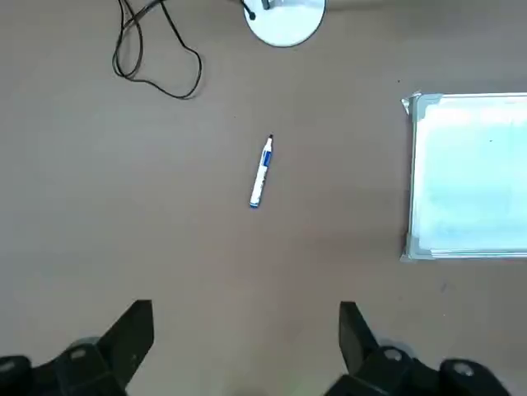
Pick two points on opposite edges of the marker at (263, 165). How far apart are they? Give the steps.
Physical size ≈ 13.7 cm
Opposite edges: (253, 207), (271, 134)
Size in the image = √((271 - 253)² + (207 - 134)²) = 75 px
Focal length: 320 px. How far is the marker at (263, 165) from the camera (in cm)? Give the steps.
Depth = focal length × physical size / size in the image = 320 × 13.7 / 75 = 58.5 cm
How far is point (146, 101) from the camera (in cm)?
58.7
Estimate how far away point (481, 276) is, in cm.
60.1
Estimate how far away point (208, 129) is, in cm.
58.8
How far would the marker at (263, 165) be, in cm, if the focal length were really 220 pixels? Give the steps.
Depth = focal length × physical size / size in the image = 220 × 13.7 / 75 = 40.2 cm
